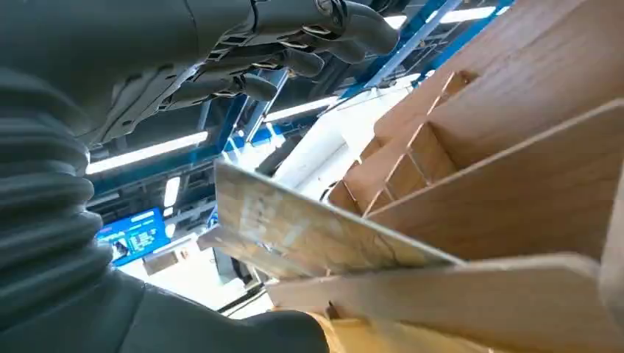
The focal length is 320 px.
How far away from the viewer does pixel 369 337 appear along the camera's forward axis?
0.107 m

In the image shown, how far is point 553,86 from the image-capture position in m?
0.123

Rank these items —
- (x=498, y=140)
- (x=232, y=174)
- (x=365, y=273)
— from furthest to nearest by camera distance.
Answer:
(x=498, y=140) > (x=365, y=273) > (x=232, y=174)

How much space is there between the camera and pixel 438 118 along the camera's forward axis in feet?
0.547

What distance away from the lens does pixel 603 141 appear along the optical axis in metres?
0.062

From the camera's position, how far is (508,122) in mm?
140

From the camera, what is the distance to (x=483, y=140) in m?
0.153

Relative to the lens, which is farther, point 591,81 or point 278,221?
point 591,81

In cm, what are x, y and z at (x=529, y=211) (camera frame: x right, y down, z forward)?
(5.3, 0.8, 7.8)

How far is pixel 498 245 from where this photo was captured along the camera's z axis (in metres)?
0.089

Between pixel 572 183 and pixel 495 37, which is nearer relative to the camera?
pixel 572 183

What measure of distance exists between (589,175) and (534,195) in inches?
0.48

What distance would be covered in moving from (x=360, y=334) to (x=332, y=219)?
0.064m

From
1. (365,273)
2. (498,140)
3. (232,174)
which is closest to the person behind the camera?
(232,174)

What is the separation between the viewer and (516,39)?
164mm

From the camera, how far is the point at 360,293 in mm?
101

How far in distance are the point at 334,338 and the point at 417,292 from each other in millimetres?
68

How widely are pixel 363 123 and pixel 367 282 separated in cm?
46.5

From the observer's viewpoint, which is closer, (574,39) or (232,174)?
(232,174)

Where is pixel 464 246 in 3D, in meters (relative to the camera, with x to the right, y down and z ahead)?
(0.046, 0.021, 0.098)

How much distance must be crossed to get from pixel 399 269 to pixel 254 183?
0.142 ft

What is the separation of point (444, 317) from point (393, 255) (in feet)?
0.057

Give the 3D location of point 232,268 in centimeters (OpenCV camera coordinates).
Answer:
(-35.4, 37.6, 130.6)
